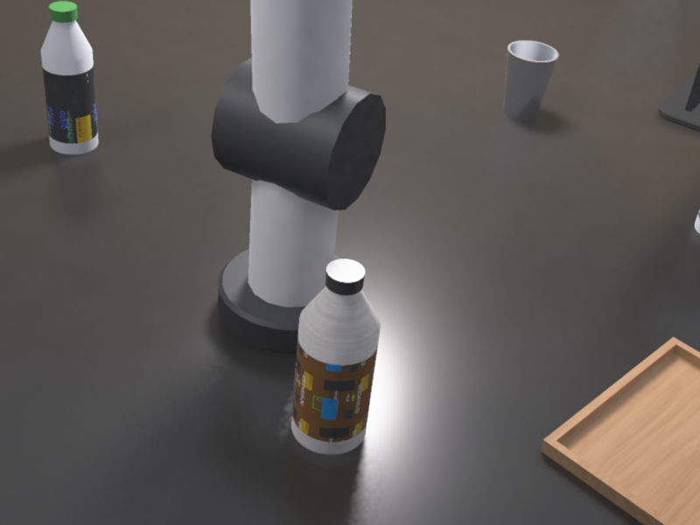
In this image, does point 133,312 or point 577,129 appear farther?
point 577,129

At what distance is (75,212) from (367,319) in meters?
0.460

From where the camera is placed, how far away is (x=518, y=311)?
3.394ft

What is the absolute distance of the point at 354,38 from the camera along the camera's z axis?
155.3 centimetres

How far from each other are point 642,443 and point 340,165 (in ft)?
1.191

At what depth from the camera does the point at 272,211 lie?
2.928 ft

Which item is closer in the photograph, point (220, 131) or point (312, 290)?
point (220, 131)

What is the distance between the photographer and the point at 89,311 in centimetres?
97.5

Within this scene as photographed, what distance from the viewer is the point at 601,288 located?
1.080 meters

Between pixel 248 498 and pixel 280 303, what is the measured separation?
0.686 feet

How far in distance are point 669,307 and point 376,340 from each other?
0.410m

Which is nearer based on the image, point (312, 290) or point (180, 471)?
point (180, 471)

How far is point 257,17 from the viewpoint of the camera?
79.0 cm

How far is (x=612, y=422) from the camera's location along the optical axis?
0.909 metres

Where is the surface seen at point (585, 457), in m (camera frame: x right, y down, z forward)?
(0.204, 0.169, 0.871)

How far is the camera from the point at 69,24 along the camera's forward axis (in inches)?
44.37

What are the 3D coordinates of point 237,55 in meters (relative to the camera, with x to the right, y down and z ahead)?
(-0.164, -0.302, 1.468)
